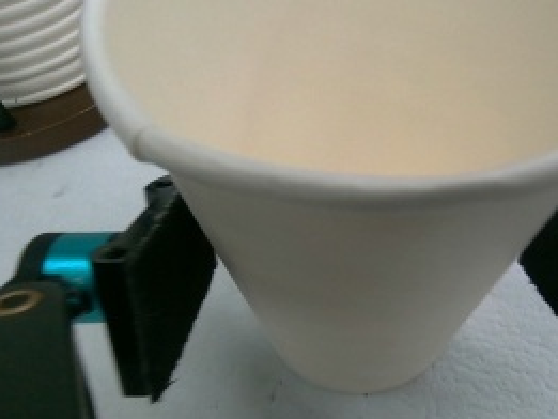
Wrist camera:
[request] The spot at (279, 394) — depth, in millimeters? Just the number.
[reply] 114
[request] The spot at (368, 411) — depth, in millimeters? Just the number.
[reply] 109
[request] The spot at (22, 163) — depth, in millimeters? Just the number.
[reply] 177
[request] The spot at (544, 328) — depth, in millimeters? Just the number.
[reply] 116
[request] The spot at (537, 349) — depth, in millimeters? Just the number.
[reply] 113
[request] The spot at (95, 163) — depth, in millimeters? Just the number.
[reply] 174
